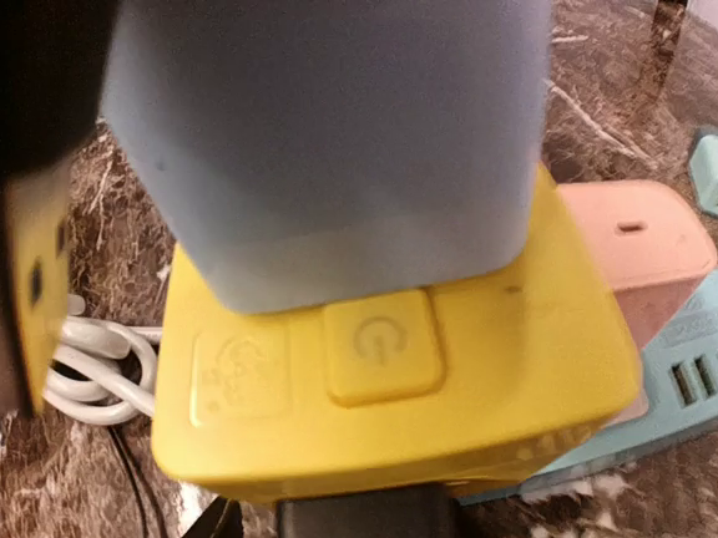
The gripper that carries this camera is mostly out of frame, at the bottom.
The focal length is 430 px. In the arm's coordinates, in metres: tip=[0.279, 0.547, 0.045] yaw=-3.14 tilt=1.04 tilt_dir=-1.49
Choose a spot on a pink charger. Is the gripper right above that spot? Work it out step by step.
Pink charger: pixel (652, 249)
Going straight down, the gripper lands at: (336, 516)
Gap right in the image ≈ 0.073 m
Gap up in the image ≈ 0.040 m
Image right, in the arm's axes = (cos(yaw), sin(yaw)) = (cos(-3.14), sin(-3.14)) = (-1.000, -0.002)
Image up, in the arm's axes = (-sin(yaw), cos(yaw)) = (0.002, -1.000)
Move = gap right × image right + gap up × image up = 0.073 × (-1.000, -0.002) + 0.040 × (0.002, -1.000) = (-0.073, -0.040) m
New position = tip + move = (0.279, 0.547) + (-0.073, -0.040) = (0.206, 0.507) m
Length of the move = √((-0.073)² + (-0.040)²) = 0.083 m
Lined up (within 0.02 m)? 0.083 ≥ 0.02, so no
